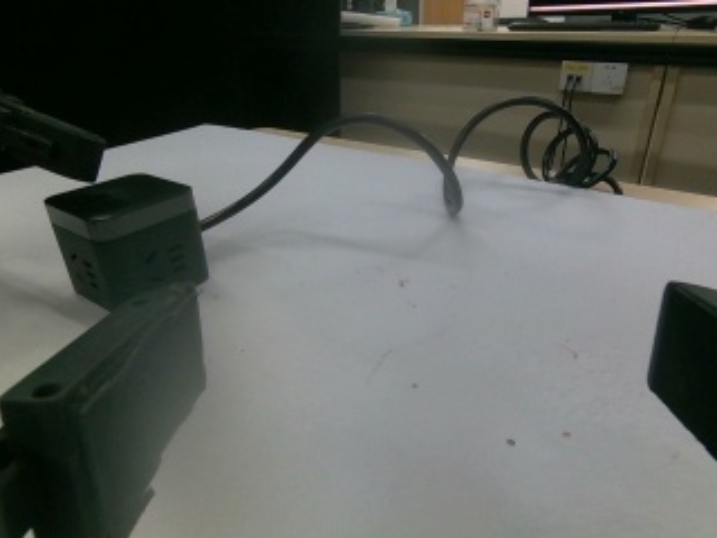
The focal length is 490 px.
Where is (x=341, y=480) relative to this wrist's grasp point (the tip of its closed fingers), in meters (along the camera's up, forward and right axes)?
(-0.064, 0.055, -0.020)

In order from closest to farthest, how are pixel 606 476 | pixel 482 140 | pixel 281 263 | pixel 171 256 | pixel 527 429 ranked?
pixel 606 476 → pixel 527 429 → pixel 171 256 → pixel 281 263 → pixel 482 140

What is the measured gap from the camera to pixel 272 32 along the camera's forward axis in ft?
4.01

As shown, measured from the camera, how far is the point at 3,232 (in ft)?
1.21

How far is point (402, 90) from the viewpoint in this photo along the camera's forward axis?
1.68 metres

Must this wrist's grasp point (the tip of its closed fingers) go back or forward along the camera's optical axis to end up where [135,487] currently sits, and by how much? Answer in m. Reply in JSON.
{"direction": "back", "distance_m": 0.042}

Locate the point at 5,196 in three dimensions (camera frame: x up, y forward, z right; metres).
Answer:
(0.064, 0.440, -0.310)

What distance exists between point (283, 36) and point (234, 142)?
0.80m

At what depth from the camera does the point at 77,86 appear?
887 millimetres

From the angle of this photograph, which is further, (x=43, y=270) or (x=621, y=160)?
(x=621, y=160)

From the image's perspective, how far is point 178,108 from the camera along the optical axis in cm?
105.8

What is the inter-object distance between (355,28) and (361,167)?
4.650 ft

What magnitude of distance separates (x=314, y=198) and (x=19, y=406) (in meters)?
0.36

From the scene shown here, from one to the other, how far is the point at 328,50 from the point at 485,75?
48.9 cm

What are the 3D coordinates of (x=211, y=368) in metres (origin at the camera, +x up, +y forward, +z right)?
(-0.045, 0.223, -0.066)

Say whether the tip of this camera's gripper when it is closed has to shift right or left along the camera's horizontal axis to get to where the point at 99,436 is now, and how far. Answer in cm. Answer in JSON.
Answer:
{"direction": "left", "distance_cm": 4.7}

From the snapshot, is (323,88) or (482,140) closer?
(323,88)

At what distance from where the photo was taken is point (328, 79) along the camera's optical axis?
143.3 centimetres

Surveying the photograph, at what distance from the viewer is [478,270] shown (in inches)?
11.49

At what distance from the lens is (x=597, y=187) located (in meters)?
0.45

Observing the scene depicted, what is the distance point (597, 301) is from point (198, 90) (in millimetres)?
1046

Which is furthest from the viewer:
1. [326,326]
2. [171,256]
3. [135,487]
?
[171,256]

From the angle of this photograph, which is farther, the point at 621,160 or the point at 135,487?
the point at 621,160

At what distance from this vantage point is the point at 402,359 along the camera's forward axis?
0.725 feet

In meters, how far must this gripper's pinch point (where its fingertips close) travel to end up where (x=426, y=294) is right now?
0.16

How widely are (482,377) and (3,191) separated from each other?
46.2 cm

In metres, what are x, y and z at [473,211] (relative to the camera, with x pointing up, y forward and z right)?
(0.044, 0.373, 0.090)
